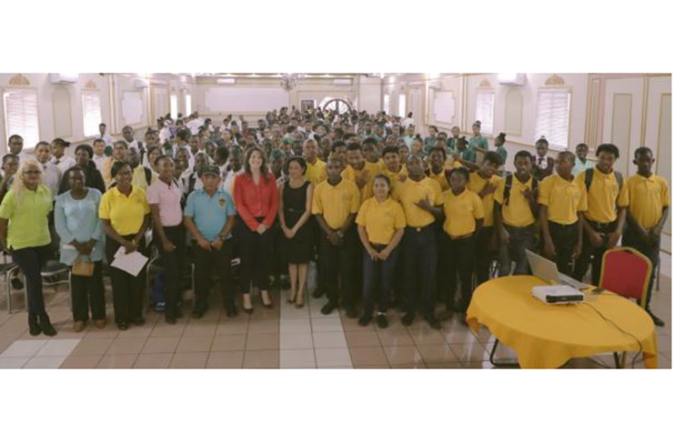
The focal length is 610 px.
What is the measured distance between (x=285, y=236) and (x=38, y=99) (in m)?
6.46

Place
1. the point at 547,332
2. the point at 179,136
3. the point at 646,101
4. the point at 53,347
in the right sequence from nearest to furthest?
the point at 547,332 → the point at 53,347 → the point at 646,101 → the point at 179,136

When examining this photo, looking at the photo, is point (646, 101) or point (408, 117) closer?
point (646, 101)

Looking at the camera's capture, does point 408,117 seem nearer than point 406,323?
No

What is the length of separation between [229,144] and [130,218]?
5048 millimetres

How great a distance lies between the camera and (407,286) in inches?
232

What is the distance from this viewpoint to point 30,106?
10.0 m

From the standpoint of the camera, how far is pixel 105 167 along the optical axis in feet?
26.1

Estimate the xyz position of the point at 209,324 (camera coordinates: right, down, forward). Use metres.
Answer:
(-1.26, 1.02, 6.04)

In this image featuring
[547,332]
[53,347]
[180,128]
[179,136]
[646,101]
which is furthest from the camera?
[180,128]

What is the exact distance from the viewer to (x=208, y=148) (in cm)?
942

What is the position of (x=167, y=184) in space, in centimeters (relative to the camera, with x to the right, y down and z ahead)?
(-164, -36, 591)

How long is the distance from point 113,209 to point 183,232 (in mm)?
773

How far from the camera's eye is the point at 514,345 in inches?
157

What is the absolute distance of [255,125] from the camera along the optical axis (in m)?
26.3

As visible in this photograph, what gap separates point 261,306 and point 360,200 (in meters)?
1.56

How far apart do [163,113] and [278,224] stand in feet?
53.2

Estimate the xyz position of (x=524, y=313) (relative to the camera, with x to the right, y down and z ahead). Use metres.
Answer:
(1.28, 0.63, 4.17)

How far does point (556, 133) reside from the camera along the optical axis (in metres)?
10.9

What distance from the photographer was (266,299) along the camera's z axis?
6.43 meters

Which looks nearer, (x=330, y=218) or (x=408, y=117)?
(x=330, y=218)

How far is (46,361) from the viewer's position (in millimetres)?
5234

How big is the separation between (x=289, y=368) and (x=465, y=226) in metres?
2.06
